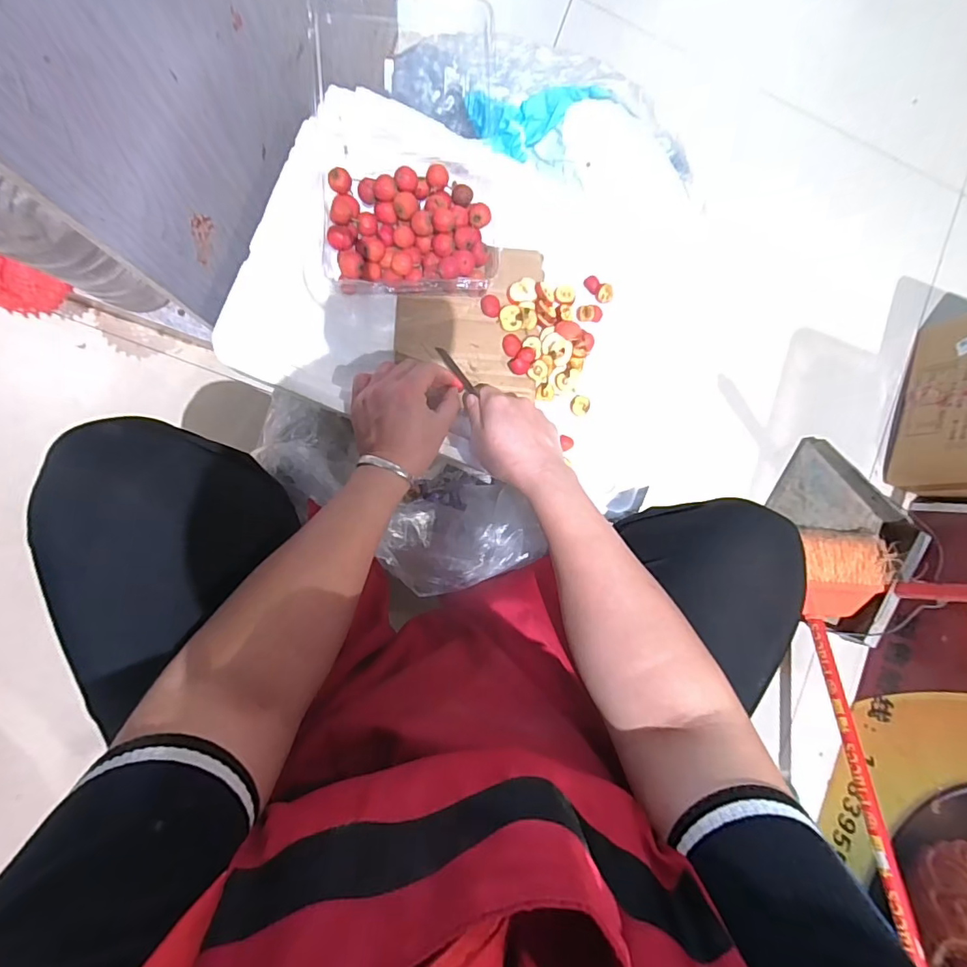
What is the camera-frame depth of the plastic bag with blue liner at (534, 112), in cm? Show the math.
Opposite edges: (394, 53), (687, 157)
True size parallel to the image plane: about 33.4 cm
Size in pixels = sqrt((687 - 394)^2 + (157 - 53)^2) = 311 px
Focal length: about 510 px
Depth = focal length * true size / size in pixels = 510 * 33.4 / 311 = 54.8 cm
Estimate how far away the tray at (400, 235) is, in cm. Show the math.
Opposite edges: (328, 222), (491, 222)
True size parallel to the image plane: about 15.9 cm
Size in pixels = 491 - 328 = 163 px
Depth = focal length * true size / size in pixels = 510 * 15.9 / 163 = 49.7 cm
